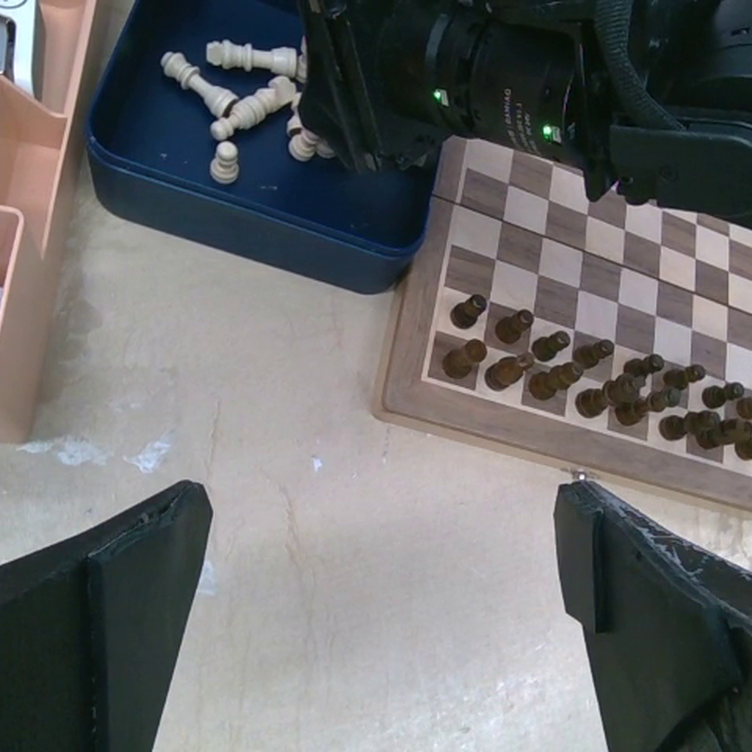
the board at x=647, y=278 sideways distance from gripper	16.3 cm to the right.
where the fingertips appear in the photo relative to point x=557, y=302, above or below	Below.
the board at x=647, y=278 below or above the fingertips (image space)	Above.
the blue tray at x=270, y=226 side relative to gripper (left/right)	Left.
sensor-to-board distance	46.9 cm.
